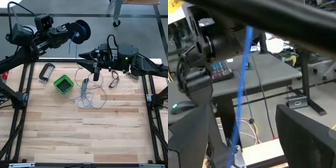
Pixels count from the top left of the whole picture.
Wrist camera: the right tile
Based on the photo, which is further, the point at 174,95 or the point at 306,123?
the point at 174,95

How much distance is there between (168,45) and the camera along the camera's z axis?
125.92 inches

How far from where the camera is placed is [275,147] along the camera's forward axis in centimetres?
79.3

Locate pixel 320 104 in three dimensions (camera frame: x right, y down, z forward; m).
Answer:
(0.868, 0.260, 2.586)

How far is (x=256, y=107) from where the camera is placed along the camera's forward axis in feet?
8.96

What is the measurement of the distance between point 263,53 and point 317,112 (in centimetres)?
137.3

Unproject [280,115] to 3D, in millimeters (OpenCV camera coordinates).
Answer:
(14, 16, 101)

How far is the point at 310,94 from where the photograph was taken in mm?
2860

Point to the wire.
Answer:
[243,73]

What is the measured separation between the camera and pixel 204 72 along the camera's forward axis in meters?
0.48

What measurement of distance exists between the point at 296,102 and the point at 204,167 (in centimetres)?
202.0

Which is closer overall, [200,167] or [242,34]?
[200,167]

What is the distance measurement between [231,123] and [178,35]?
285.6 cm

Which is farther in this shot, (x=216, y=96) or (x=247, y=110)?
(x=247, y=110)

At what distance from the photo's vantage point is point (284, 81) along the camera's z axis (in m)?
0.92

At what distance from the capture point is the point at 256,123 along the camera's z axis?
2.35m

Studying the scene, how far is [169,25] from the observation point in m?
3.15

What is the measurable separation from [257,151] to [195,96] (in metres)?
0.42
